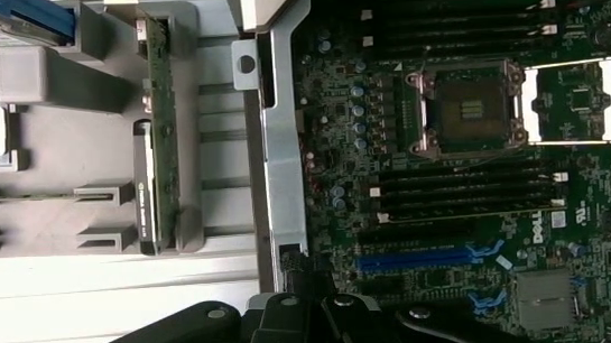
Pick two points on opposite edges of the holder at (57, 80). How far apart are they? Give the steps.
Actual size: about 2.7 cm
Opposite edges: (62, 107), (66, 59)
Size in the image = sqrt((66 - 62)^2 + (107 - 59)^2) = 48 px
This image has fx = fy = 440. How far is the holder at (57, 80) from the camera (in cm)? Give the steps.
Distance = focal length * actual size / size in the image = 440 * 2.7 / 48 = 24.8 cm
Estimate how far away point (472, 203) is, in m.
0.350
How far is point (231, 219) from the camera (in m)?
0.372
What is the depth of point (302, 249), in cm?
20.5
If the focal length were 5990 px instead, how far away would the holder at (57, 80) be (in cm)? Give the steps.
Distance = focal length * actual size / size in the image = 5990 * 2.7 / 48 = 336.9 cm
